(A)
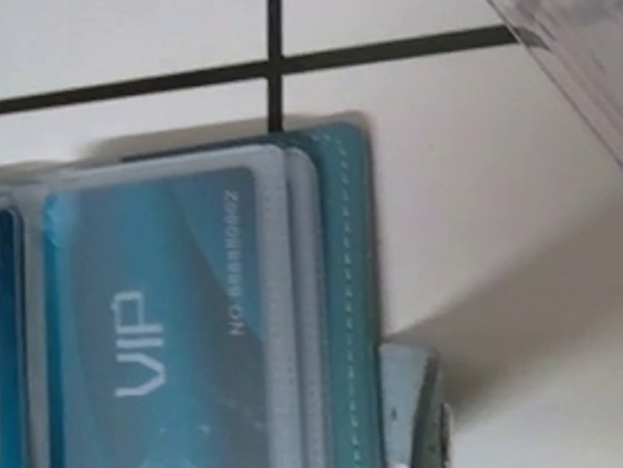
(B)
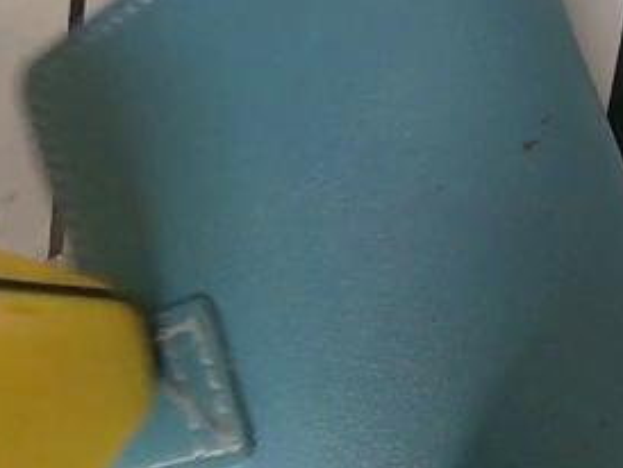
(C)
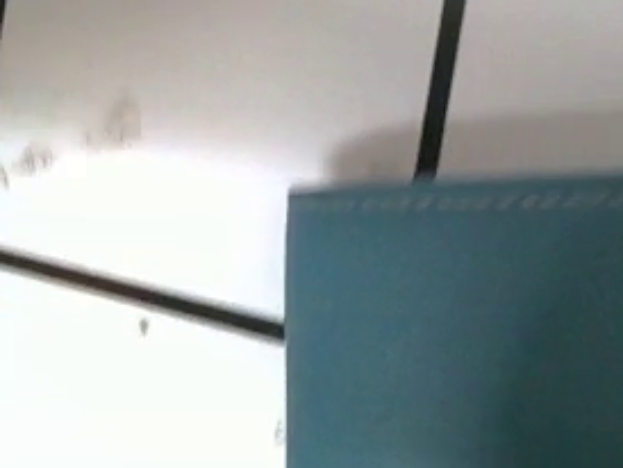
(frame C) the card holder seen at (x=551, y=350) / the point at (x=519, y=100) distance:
4.2 centimetres
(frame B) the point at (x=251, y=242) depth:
11.3 centimetres
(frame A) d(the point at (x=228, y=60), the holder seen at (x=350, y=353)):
6.8 centimetres
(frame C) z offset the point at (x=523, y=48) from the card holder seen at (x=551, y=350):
2.2 centimetres
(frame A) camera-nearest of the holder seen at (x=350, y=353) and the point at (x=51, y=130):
The holder seen at (x=350, y=353)
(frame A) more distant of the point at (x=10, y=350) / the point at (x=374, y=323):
The point at (x=10, y=350)
